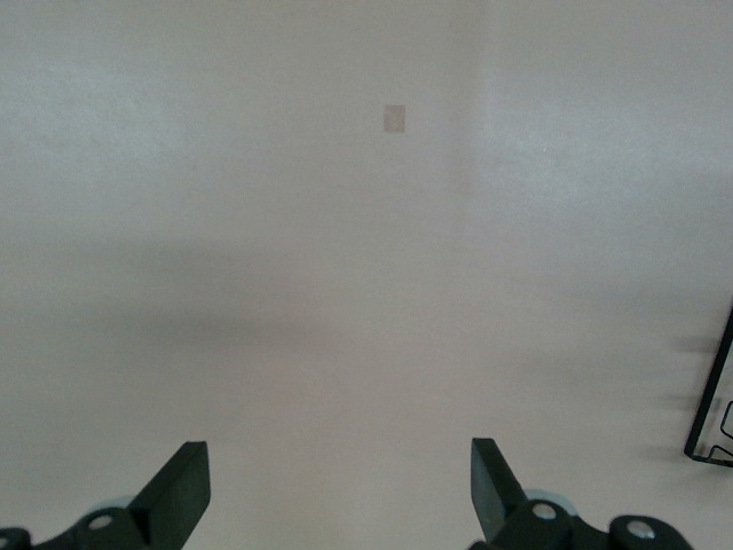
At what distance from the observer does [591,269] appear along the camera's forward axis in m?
0.54

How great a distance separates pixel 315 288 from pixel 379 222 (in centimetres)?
11.0

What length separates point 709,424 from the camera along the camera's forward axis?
581mm

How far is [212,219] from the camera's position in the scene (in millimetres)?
521

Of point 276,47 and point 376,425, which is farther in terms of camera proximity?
point 376,425

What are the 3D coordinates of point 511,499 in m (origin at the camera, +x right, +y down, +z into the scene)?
(0.037, 0.057, 0.114)

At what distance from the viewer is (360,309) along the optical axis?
544 millimetres

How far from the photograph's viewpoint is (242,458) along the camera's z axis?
22.88 inches

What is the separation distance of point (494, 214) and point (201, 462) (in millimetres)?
448

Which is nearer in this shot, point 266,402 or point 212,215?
point 212,215

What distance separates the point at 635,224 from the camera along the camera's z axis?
1.724ft

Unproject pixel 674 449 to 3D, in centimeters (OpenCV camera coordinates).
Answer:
(40.3, 22.5, 58.4)

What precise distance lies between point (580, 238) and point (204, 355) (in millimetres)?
481

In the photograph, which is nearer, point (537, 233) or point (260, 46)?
point (260, 46)

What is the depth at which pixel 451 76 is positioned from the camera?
49.2 cm

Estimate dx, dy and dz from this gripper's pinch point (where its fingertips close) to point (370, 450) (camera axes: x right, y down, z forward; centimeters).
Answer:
(1.1, 16.2, 41.6)

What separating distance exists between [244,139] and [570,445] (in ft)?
1.84

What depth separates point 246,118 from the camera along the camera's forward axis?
499 mm

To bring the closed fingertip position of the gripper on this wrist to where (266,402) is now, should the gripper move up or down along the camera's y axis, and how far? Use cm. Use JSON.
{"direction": "down", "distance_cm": 9.5}

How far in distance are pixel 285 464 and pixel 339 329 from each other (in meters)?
0.20

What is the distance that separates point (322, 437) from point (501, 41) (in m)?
0.52

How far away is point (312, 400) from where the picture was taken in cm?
56.6

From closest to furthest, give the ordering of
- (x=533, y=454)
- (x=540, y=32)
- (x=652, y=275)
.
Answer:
(x=540, y=32) < (x=652, y=275) < (x=533, y=454)

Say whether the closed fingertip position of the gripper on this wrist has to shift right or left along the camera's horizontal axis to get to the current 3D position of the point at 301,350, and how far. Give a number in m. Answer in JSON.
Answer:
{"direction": "left", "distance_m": 0.075}

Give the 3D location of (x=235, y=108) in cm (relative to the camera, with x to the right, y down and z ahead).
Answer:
(-15.2, -19.3, 49.7)

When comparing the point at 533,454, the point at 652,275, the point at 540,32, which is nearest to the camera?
the point at 540,32

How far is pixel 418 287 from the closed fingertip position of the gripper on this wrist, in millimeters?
384
